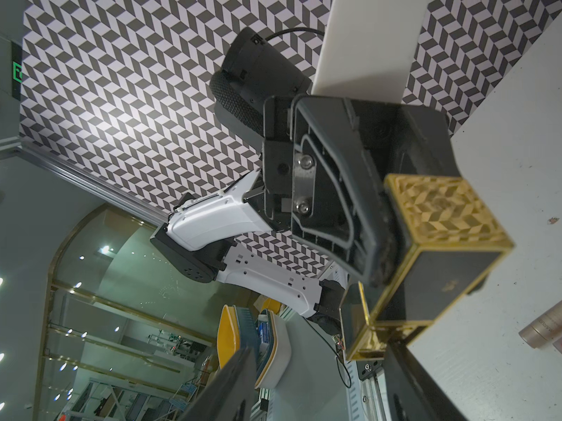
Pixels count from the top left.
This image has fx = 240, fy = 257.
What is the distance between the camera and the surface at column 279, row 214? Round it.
14 cm

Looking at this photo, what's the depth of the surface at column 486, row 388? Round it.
25 cm

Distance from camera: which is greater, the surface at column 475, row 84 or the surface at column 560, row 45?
the surface at column 475, row 84

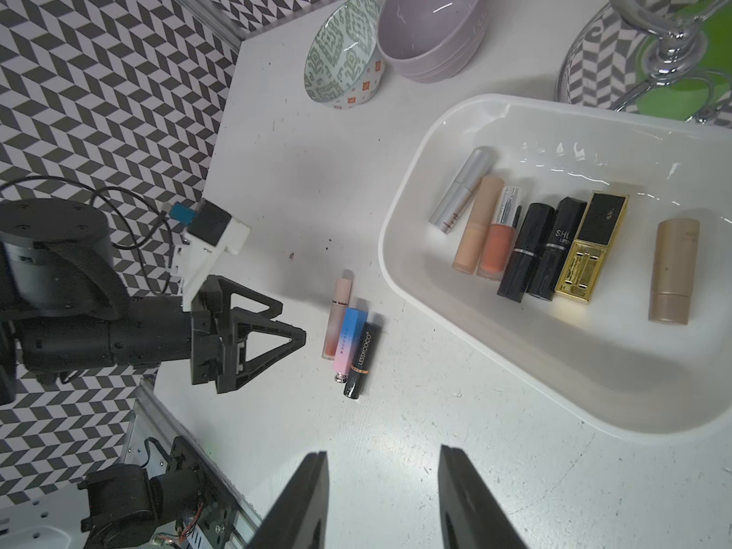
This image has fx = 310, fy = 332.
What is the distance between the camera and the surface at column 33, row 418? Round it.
52 cm

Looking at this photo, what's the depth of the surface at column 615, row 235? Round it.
22 cm

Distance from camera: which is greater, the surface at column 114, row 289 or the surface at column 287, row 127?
the surface at column 287, row 127

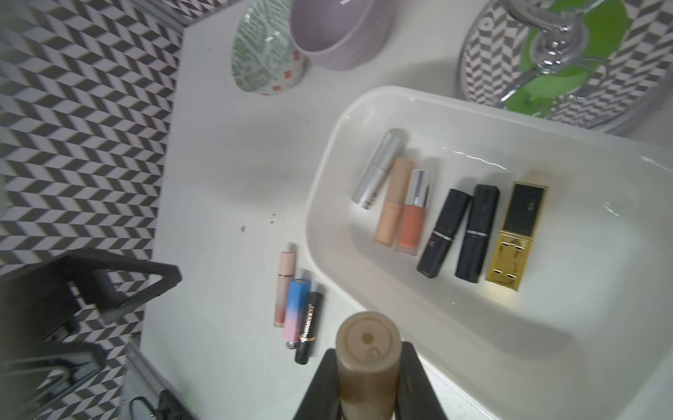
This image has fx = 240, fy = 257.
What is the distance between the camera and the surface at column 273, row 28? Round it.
34 cm

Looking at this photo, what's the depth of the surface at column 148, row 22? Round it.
51 cm

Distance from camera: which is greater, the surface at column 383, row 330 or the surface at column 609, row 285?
the surface at column 609, row 285

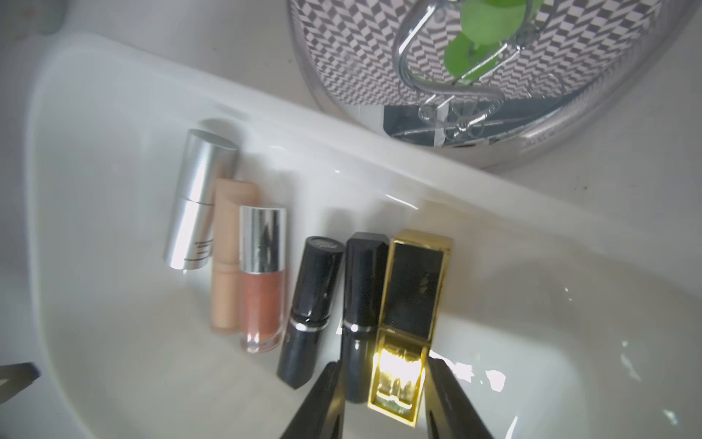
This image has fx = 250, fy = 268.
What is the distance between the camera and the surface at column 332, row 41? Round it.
10 cm

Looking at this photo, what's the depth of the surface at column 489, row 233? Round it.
11 cm

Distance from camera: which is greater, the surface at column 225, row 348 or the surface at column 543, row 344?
the surface at column 225, row 348

